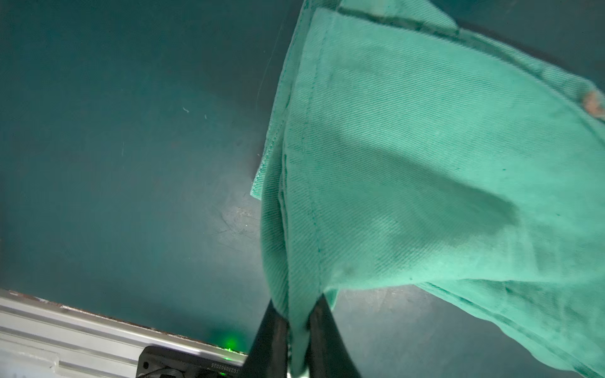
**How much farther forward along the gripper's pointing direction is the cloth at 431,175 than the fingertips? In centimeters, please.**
about 9.6 cm

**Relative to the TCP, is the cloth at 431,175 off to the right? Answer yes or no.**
yes

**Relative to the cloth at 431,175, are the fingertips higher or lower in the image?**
lower

